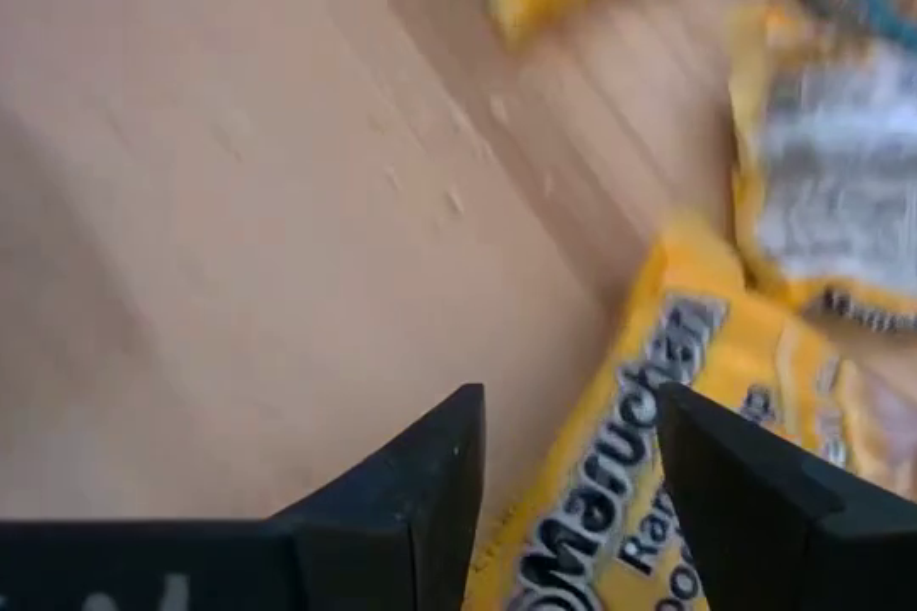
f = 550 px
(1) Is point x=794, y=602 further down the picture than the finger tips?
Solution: Yes
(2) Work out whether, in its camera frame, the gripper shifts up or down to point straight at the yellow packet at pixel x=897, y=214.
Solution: Up
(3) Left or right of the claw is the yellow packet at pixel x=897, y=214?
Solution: Right
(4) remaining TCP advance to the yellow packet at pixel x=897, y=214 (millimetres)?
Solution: 80 millimeters
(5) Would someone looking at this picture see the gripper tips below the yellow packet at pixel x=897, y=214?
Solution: Yes
